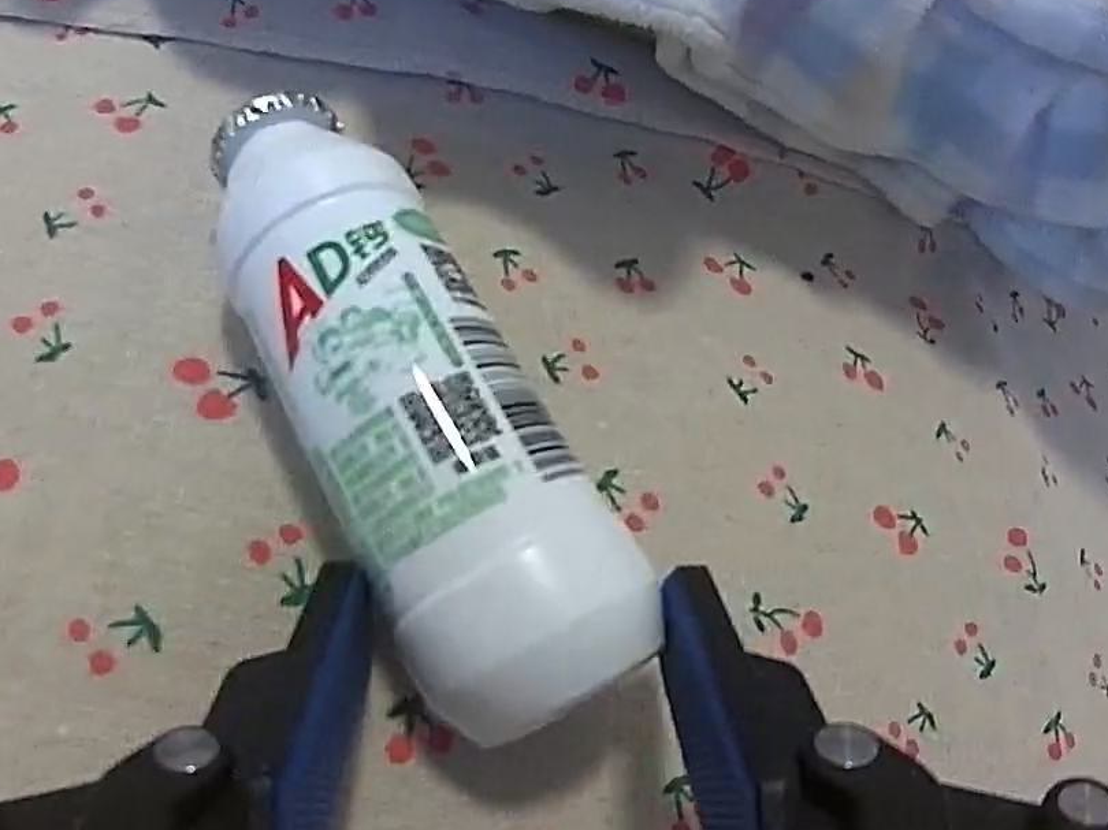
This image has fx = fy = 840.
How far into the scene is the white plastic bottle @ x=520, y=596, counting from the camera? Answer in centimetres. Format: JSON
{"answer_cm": 10.3}
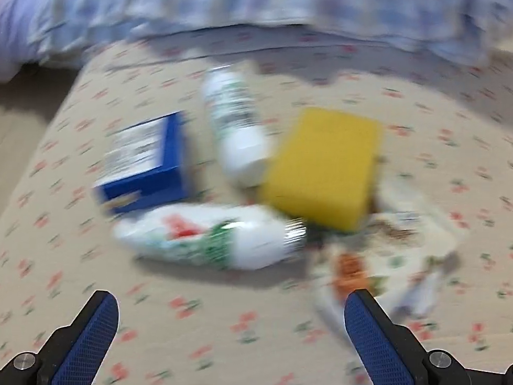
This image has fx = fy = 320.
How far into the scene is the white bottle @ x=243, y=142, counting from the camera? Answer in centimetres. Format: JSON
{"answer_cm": 20.8}
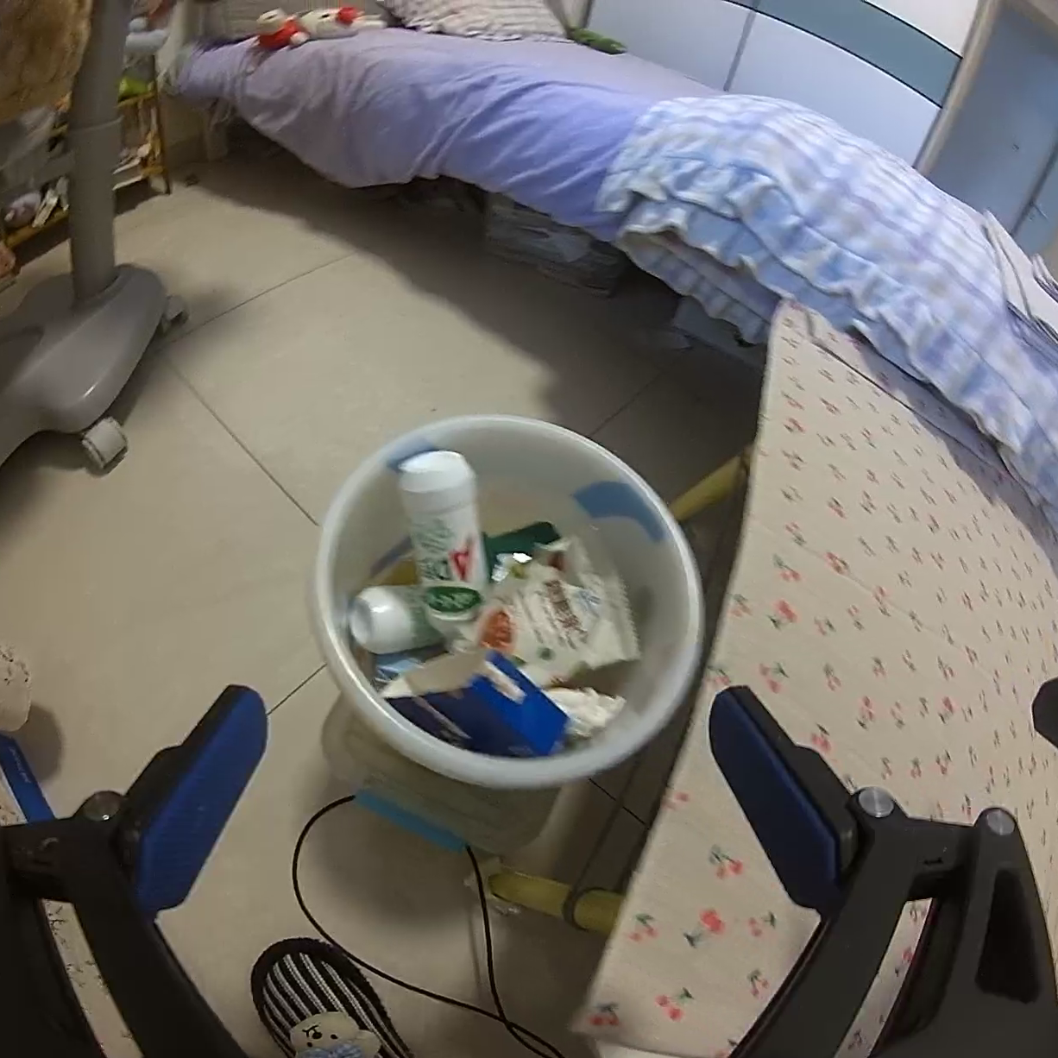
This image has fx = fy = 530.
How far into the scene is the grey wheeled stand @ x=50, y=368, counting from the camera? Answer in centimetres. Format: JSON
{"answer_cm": 50.5}
